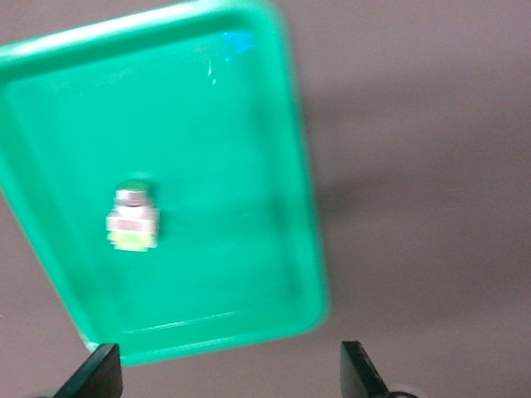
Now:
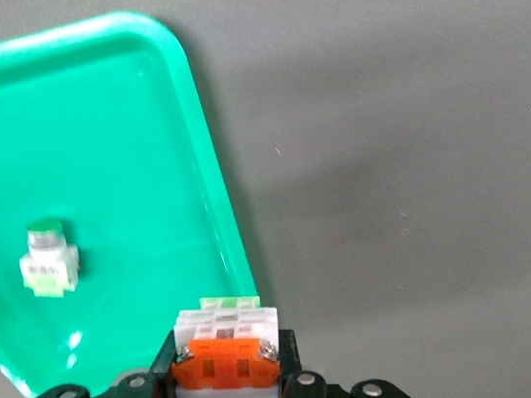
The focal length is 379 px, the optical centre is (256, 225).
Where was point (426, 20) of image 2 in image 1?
[485, 11]
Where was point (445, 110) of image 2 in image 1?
[497, 93]
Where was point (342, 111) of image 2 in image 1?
[405, 91]
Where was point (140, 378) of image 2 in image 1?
on the gripper
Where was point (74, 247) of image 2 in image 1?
[155, 209]
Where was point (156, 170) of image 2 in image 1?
[237, 139]
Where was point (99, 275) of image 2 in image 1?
[173, 238]
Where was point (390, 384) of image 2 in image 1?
on the gripper
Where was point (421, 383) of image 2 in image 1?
[459, 361]
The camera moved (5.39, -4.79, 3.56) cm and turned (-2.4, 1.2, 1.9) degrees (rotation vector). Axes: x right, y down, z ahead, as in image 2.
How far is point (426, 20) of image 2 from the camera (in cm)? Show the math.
In image 1: (485, 11)
Lens distortion: small
With the camera's turn undone = (485, 11) rotated by (2.4, -1.2, -1.9) degrees = (472, -15)
Parallax in x = 472 - 426 = 46 px
Pixels from centre = 472 - 256 = 216 px
Depth = (focal length · move right - pixels from centre · move ahead) / parallax = (379 · 5.39 - 216 · 3.56) / 46 = (2042.81 - 768.96) / 46 = 1273.85 / 46 = 27.7 cm
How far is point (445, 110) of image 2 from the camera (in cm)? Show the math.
In image 1: (497, 93)
Lens distortion: small
With the camera's turn undone = (497, 93) rotated by (2.4, -1.2, -1.9) degrees = (485, 69)
Parallax in y = 69 - 110 = -41 px
Pixels from centre = 69 - 225 = -156 px
Depth = (focal length · move down - pixels from centre · move ahead) / parallax = (379 · (-4.79) - (-156) · 3.56) / (-41) = (-1815.41 - (-555.36)) / (-41) = -1260.05 / (-41) = 30.7 cm
